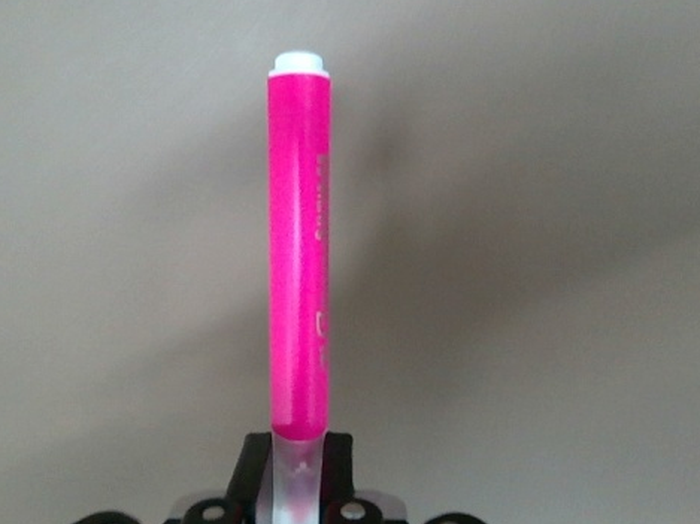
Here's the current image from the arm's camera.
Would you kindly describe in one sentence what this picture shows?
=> A bright pink marker with a white end and a translucent lower part stands between black gripper jaws in front of a plain grey surface.
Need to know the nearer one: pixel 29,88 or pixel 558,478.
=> pixel 29,88
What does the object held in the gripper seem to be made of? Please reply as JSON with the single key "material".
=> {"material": "plastic"}
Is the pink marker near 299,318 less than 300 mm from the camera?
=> yes
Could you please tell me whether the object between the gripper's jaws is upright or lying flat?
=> Upright
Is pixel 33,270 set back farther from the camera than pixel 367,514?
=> yes
